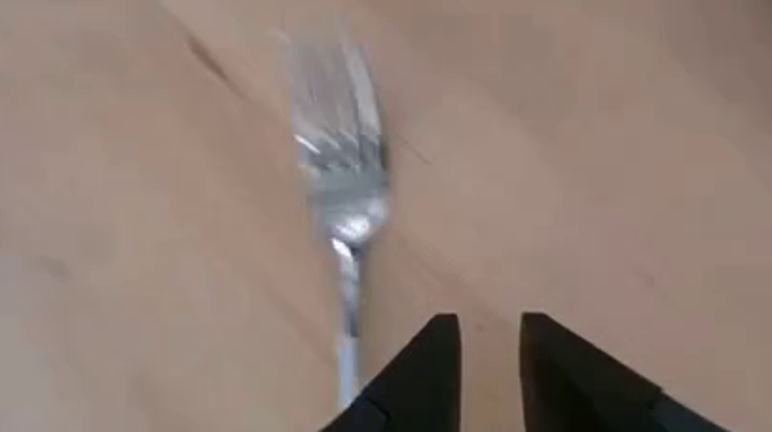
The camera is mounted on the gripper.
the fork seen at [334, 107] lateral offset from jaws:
left by 46 mm
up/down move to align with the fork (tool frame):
up by 22 mm
